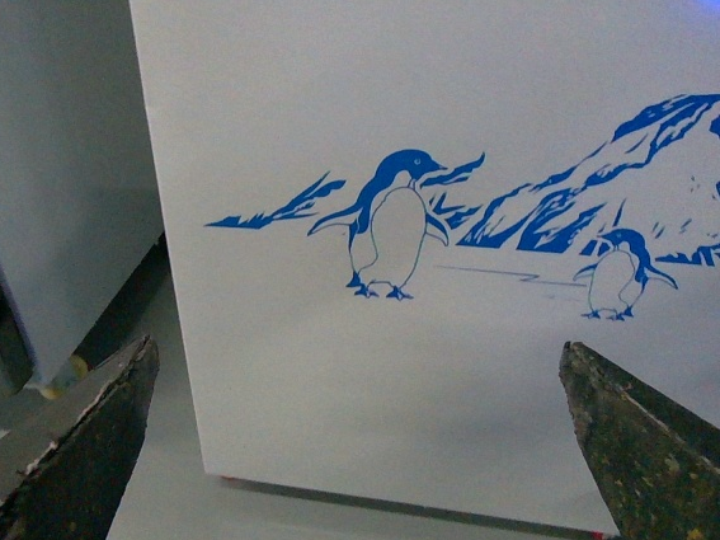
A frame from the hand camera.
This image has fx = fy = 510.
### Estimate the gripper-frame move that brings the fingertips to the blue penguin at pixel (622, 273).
Right: 202 mm / down: 116 mm / forward: 211 mm

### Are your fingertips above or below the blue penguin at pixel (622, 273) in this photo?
Below

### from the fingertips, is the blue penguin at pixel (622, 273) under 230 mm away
No

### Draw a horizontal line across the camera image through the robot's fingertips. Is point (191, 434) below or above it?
Below

